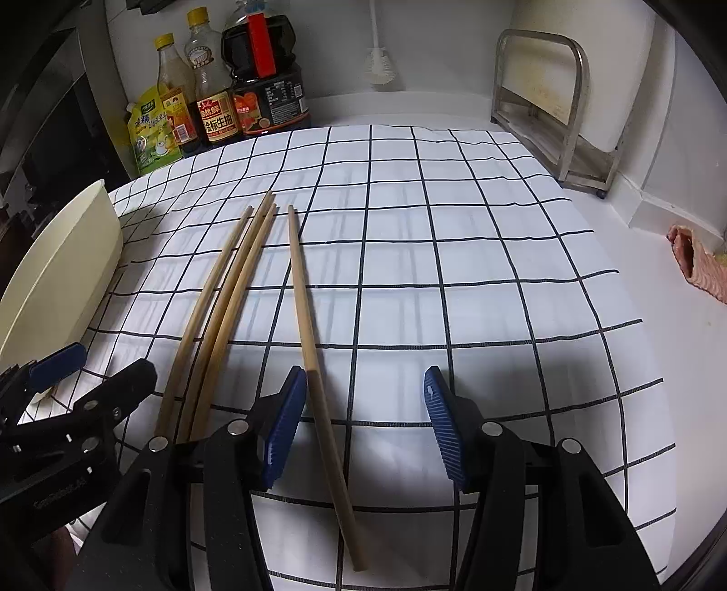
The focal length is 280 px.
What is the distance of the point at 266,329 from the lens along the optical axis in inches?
5.84

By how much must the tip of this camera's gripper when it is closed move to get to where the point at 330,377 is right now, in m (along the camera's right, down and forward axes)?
(-0.018, -0.005, 0.001)

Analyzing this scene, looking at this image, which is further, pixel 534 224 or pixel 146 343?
pixel 534 224

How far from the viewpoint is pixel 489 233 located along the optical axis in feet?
0.563

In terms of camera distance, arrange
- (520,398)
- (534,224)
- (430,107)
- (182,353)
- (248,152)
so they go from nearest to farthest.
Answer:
(520,398)
(182,353)
(534,224)
(248,152)
(430,107)

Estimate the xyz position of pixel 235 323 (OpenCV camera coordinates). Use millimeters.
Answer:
(-76, 7, 152)

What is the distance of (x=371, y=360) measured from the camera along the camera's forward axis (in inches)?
5.25

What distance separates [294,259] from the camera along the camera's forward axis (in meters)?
0.175

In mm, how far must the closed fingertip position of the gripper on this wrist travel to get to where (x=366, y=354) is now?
16

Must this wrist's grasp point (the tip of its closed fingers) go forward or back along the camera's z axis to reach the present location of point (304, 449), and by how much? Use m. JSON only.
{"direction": "back", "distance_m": 0.019}

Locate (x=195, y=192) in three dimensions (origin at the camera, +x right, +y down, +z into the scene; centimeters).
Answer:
(-19.7, -13.8, 26.1)

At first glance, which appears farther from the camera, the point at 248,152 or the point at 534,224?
the point at 248,152

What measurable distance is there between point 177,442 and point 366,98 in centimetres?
46.0

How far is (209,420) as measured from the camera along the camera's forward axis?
119 millimetres

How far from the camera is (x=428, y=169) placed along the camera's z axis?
8.90 inches

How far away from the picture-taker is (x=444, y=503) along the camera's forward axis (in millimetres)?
91

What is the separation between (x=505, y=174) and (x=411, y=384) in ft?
0.678

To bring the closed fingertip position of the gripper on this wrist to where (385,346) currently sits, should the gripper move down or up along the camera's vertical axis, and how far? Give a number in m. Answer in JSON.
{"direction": "up", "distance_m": 0.019}

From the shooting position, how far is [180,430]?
113 mm

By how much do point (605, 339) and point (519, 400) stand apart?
0.067 m

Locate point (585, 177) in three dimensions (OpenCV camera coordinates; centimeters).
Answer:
(23.1, -14.0, 20.1)

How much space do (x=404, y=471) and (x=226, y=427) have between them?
2.85 inches

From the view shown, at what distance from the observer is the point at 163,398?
12.1 cm

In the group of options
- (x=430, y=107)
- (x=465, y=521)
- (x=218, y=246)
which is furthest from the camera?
(x=430, y=107)

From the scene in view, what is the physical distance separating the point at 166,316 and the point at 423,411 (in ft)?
0.577

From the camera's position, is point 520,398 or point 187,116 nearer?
point 520,398
